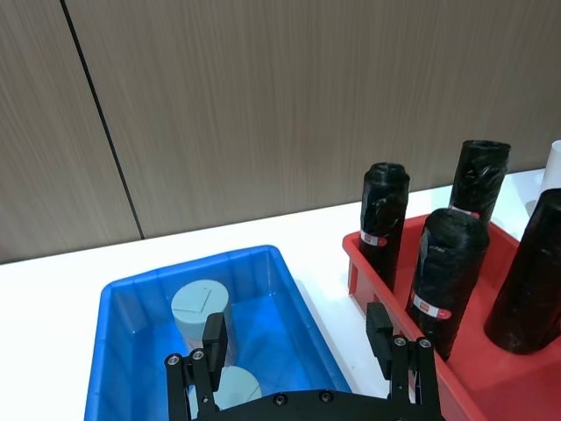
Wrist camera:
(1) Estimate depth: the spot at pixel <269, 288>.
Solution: 39.9 cm.
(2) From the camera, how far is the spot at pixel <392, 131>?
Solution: 52.7 cm.
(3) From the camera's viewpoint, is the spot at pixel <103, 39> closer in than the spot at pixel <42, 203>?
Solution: Yes.
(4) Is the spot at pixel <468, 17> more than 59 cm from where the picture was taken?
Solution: No.
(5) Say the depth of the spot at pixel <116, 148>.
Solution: 43.5 cm.
